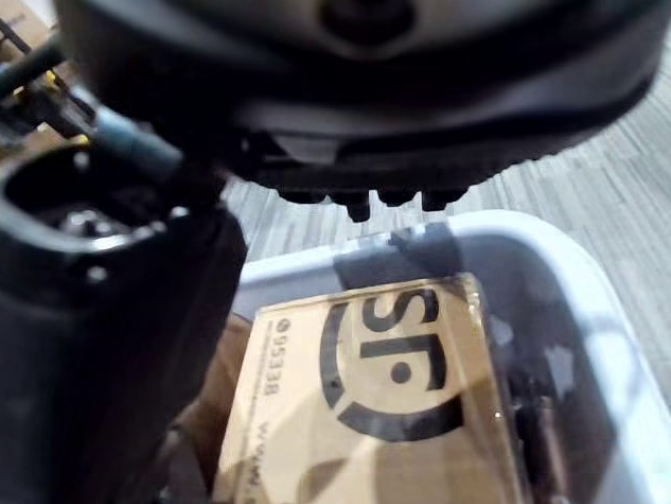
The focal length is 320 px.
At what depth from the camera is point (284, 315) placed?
18.5cm

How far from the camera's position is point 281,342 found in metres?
0.175

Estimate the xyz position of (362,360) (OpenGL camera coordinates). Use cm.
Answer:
(1.3, -5.2, -15.2)

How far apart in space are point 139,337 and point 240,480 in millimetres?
118

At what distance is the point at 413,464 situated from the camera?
12.1 centimetres

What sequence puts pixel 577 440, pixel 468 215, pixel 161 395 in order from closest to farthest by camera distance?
pixel 161 395
pixel 577 440
pixel 468 215

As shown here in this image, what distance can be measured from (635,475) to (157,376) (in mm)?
168

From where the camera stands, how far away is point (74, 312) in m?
0.047

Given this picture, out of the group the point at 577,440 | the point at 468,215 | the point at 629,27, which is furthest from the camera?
the point at 468,215

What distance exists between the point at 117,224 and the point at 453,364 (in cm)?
13.2

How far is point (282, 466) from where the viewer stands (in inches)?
5.34

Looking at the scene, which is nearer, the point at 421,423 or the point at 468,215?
the point at 421,423

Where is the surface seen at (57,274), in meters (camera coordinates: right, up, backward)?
(-0.039, -0.003, -0.046)

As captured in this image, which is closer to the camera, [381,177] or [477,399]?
[381,177]

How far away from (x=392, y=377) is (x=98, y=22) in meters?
0.144

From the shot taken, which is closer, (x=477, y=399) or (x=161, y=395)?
(x=161, y=395)

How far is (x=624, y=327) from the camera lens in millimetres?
135

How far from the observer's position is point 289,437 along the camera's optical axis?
142 mm

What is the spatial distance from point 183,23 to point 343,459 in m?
0.146

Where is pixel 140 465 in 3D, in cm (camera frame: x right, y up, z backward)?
(-4.3, -4.7, -7.1)

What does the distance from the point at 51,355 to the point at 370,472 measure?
119 mm

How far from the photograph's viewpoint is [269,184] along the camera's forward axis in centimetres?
6.8

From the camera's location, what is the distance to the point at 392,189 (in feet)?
0.245
